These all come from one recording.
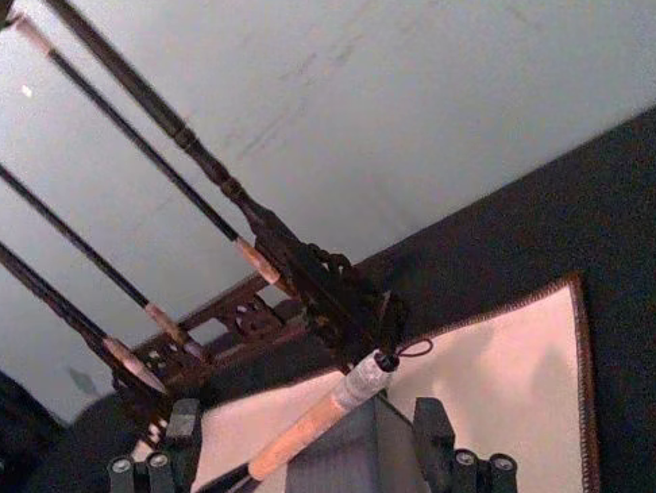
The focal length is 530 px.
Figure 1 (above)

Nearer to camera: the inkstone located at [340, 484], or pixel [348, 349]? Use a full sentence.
For the inkstone located at [340, 484] versus pixel [348, 349], closer to the camera is the inkstone located at [340, 484].
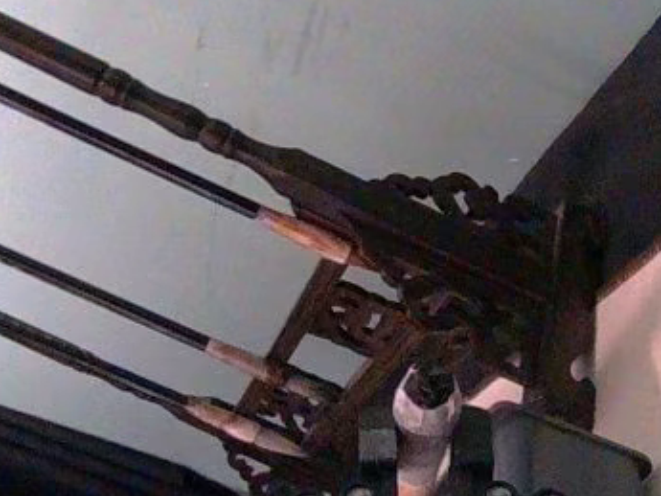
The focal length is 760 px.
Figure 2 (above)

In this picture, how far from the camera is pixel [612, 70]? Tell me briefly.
The distance between the lens and pixel [612, 70] is 15.5 inches.
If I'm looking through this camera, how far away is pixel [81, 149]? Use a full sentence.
The estimated depth of pixel [81, 149] from the camera is 23.3 inches.
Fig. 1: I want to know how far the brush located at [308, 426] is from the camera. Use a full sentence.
The camera is separated from the brush located at [308, 426] by 10.1 inches.
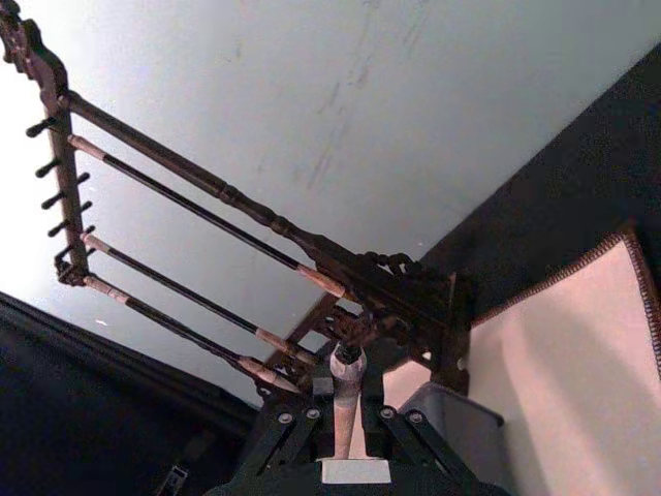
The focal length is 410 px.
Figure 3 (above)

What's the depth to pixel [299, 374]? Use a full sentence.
Seen from the camera, pixel [299, 374] lies at a depth of 17.8 inches.
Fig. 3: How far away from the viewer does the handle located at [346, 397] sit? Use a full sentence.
The camera depth at the handle located at [346, 397] is 6.1 inches.
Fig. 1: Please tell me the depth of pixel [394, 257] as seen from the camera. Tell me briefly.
Pixel [394, 257] appears at a camera distance of 19.6 inches.
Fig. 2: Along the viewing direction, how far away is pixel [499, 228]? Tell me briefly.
The distance from the camera to pixel [499, 228] is 11.9 inches.
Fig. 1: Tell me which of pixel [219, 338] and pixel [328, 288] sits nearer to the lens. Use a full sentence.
Of the two, pixel [219, 338] and pixel [328, 288], the one nearest the camera is pixel [328, 288].
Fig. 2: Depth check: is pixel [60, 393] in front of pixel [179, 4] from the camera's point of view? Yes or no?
no
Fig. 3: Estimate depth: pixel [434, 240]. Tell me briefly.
Pixel [434, 240] has a depth from the camera of 18.6 inches.
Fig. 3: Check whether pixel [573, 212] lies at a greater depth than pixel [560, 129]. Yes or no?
no
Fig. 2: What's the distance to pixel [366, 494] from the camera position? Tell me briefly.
The z-distance from the camera to pixel [366, 494] is 5.6 inches.
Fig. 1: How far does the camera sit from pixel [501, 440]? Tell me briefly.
The camera sees pixel [501, 440] at a depth of 10.1 inches.
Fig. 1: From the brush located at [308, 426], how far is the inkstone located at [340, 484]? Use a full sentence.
The straight-line distance between the brush located at [308, 426] and the inkstone located at [340, 484] is 1.2 inches.
